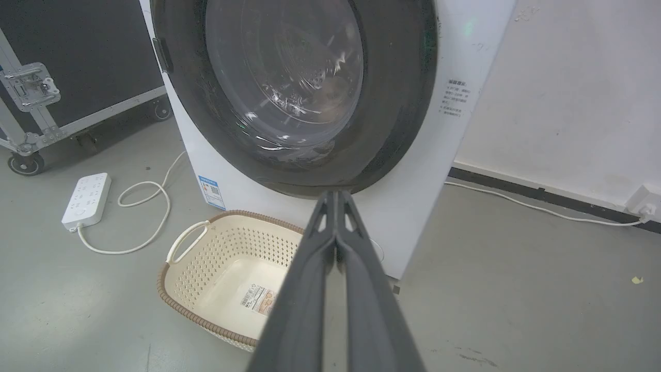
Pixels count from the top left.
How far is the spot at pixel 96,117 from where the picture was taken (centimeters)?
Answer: Depth: 95 cm.
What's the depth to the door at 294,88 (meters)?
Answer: About 0.47 m from the camera.
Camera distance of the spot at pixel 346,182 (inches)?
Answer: It's 17 in away.
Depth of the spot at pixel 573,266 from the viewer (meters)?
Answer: Roughly 0.68 m from the viewpoint.
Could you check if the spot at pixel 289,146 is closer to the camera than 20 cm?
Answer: No.
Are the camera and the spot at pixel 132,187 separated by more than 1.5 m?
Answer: No.
